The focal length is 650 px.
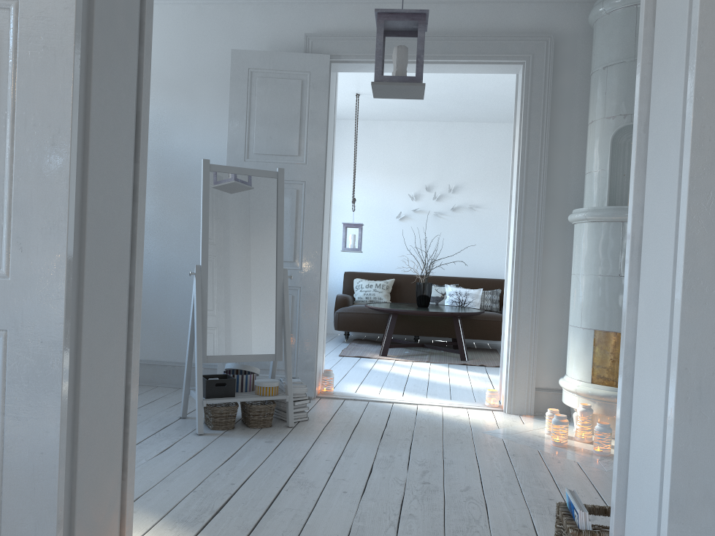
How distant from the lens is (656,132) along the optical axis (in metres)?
1.48

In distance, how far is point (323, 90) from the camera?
4395mm

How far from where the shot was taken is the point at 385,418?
3.98m

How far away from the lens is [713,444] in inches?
48.6

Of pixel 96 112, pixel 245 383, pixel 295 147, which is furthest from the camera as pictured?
pixel 295 147

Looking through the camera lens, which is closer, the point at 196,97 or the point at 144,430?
the point at 144,430

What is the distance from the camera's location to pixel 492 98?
7.09 m

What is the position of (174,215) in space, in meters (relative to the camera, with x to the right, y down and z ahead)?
(-1.30, -0.37, 4.63)

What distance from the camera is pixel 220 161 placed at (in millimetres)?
4589

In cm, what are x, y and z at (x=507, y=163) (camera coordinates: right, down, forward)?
(190, -132, 823)

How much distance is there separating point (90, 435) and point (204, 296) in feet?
6.77

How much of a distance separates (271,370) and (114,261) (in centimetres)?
240

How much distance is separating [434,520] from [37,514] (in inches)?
57.8

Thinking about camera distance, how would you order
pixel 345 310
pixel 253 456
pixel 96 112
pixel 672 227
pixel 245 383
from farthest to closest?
pixel 345 310
pixel 245 383
pixel 253 456
pixel 96 112
pixel 672 227

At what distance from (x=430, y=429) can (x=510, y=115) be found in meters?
5.10

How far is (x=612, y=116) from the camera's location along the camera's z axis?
3.79 m

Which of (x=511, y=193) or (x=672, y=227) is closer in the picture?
(x=672, y=227)

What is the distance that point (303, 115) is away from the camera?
4.40 m

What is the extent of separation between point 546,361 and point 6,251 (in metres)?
3.59

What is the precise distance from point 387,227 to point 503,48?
4281mm

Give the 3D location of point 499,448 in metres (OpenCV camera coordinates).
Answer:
(0.76, 0.96, 3.44)

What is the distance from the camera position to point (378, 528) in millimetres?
2324

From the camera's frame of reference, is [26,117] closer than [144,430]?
Yes
